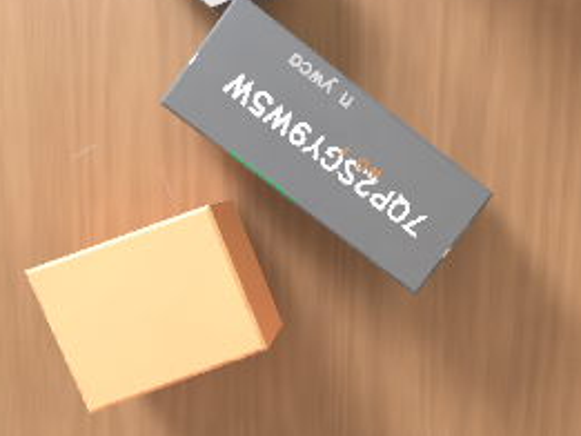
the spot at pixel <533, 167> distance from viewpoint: 0.220 meters
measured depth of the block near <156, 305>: 0.198 meters
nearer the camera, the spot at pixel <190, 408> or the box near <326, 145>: The box near <326, 145>
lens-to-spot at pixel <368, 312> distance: 0.228 meters
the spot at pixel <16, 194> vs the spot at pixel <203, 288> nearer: The spot at pixel <203, 288>
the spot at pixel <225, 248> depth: 0.197 meters
